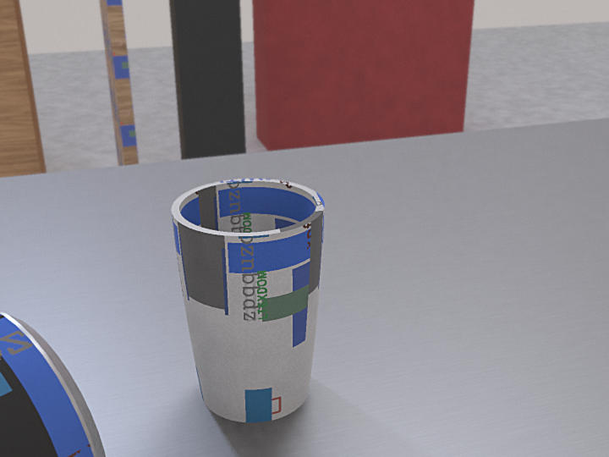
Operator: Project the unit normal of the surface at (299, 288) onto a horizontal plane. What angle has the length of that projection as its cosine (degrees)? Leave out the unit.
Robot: 3
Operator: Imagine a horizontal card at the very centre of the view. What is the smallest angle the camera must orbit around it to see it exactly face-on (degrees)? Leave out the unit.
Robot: 66
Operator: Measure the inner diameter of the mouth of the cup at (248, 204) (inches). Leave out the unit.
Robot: 2
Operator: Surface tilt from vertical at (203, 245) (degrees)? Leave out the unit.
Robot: 1
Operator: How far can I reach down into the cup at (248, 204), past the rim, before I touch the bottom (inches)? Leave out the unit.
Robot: 3
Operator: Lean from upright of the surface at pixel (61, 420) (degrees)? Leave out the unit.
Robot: 37
